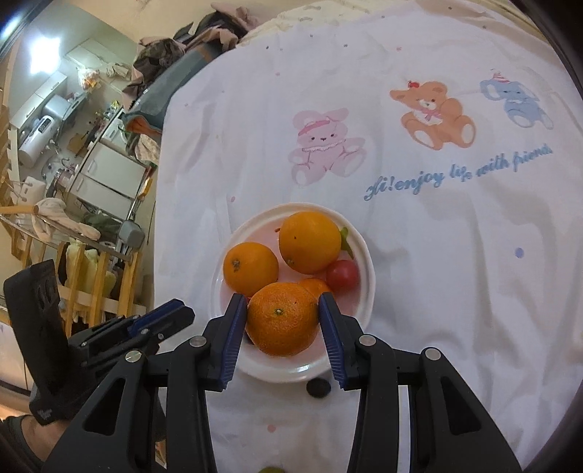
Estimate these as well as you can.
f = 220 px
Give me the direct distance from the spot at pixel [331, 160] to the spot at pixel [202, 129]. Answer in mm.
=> 314 millimetres
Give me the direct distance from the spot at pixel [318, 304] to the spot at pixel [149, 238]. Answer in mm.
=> 1852 millimetres
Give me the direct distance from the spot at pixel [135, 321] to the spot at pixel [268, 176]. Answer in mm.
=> 253 millimetres
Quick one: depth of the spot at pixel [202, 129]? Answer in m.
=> 0.423 metres
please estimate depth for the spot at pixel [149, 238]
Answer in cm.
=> 160.7 centimetres
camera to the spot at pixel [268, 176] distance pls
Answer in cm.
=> 31.5 centimetres
